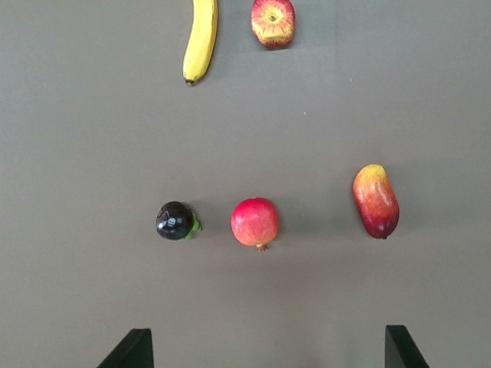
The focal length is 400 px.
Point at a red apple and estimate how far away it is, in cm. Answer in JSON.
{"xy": [271, 13], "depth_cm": 55.4}
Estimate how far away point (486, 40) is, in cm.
61.5
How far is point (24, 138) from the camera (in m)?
0.65
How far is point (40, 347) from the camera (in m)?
0.72
